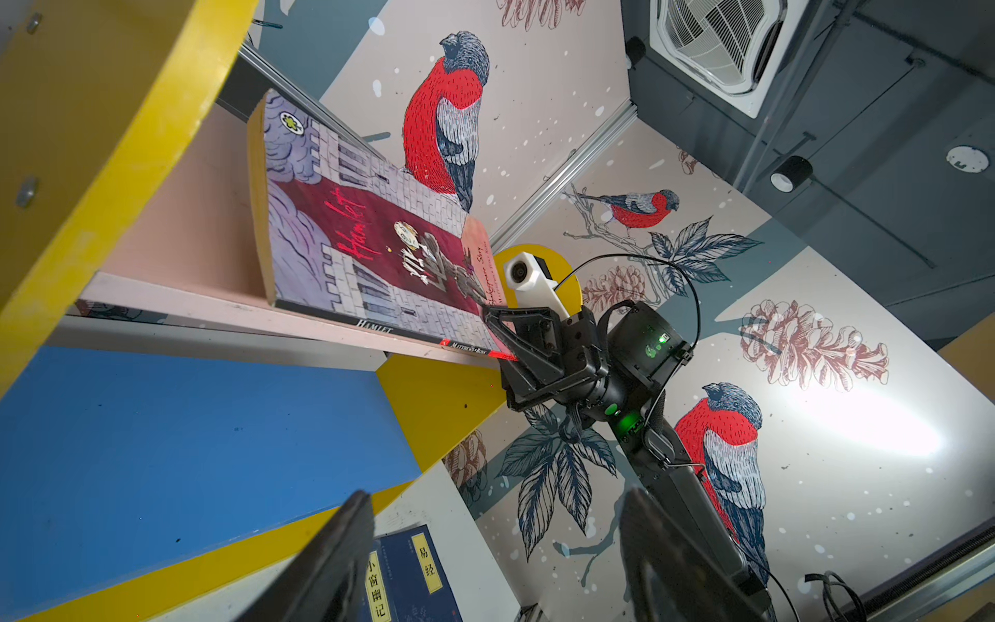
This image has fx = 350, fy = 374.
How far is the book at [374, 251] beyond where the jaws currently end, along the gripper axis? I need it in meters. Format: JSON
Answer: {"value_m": 0.132}
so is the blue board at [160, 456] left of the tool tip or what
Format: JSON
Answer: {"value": true}
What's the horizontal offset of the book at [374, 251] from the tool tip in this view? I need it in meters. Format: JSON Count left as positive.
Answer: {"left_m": 0.067}
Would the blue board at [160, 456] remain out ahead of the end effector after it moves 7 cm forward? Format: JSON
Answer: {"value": true}
